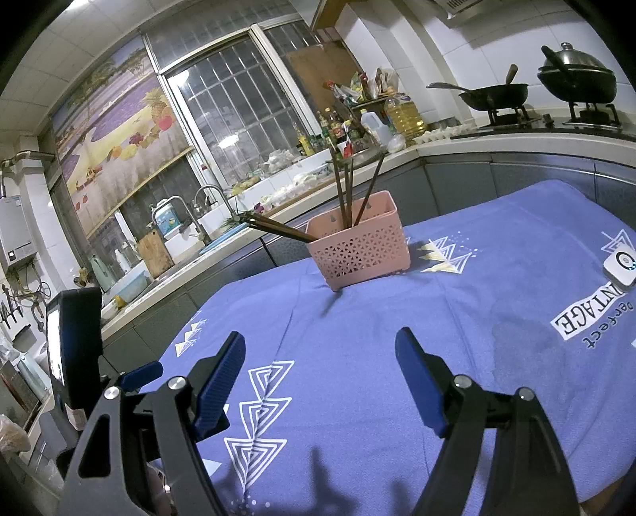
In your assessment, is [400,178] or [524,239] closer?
[524,239]

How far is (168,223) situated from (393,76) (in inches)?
61.40

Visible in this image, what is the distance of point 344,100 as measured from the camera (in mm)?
1116

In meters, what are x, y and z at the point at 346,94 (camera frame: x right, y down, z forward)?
(0.147, -0.986, 1.090)

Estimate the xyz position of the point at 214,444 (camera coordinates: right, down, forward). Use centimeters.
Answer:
(-14.7, 24.1, 25.7)

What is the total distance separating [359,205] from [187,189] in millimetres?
1302

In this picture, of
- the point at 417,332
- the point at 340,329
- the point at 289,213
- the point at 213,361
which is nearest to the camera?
the point at 213,361

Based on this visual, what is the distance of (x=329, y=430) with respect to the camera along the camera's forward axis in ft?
0.737

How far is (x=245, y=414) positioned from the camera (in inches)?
11.32

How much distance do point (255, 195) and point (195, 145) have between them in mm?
545

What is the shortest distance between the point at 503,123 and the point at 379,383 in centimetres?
98.2

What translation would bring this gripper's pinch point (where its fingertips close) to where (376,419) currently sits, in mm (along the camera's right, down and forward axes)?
(56, 114, 84)

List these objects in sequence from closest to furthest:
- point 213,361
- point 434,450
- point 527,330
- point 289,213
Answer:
point 213,361 < point 434,450 < point 527,330 < point 289,213

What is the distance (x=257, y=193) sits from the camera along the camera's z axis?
51.83 inches

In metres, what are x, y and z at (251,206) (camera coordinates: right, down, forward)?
(-0.393, -0.377, 1.326)

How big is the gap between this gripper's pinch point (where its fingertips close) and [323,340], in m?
0.232

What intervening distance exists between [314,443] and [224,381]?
191mm

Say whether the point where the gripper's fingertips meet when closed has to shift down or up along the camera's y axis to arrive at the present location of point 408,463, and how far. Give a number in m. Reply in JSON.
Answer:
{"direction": "down", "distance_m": 0.133}

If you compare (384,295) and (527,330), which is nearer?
(527,330)

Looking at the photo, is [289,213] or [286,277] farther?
[289,213]

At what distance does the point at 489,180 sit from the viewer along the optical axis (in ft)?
2.050

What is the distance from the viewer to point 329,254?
1.356 feet

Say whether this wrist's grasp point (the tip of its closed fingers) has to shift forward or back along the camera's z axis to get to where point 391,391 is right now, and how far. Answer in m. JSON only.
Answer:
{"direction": "forward", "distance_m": 0.104}

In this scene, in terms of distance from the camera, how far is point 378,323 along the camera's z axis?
33.0cm

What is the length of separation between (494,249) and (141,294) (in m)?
1.520

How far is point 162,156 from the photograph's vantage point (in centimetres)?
116.6

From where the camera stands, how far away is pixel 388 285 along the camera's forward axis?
38.6cm
